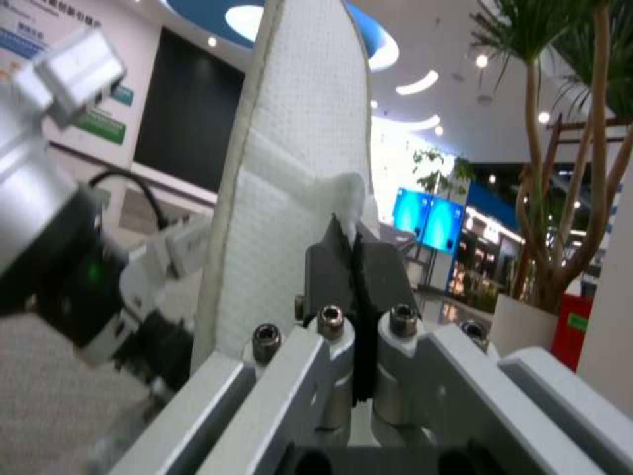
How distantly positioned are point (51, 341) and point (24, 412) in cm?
29.4

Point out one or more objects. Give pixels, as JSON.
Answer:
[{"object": "slipper", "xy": [297, 152]}]

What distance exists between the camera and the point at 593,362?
1179mm

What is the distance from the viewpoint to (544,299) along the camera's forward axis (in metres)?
1.649

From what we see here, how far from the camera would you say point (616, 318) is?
1.146 meters

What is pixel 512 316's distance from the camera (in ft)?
5.315

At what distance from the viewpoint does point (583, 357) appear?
120.2cm

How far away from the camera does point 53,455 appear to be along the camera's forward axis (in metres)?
0.600

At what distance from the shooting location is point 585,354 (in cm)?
119.8

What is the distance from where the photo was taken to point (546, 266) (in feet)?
5.530

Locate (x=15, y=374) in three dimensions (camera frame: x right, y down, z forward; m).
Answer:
(-0.731, 0.249, 0.754)

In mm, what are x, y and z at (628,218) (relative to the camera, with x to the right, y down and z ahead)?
(1141, -51, 1146)
